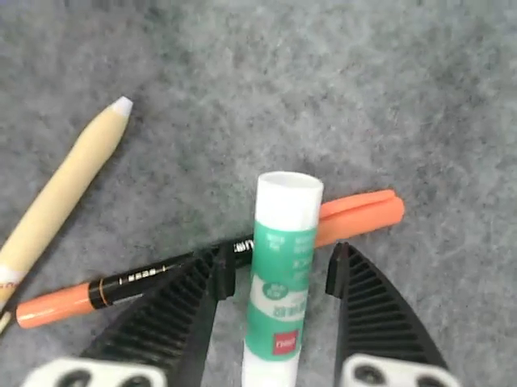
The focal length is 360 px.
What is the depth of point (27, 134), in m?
0.134
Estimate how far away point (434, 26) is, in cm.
15.1
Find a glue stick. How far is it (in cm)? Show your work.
Pixel: (280, 282)
Edge pixels: (251, 277), (308, 284)
Span in pixels = √((308 - 251)² + (284 - 277)²) = 57 px
Actual span ≈ 2.0 cm
Depth = focal length · actual span / span in pixels = 360 · 2.0 / 57 = 12.6 cm
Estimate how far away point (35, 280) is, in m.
0.136
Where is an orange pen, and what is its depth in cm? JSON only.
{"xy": [355, 213], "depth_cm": 14.0}
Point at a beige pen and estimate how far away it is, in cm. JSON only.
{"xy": [69, 182], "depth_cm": 12.8}
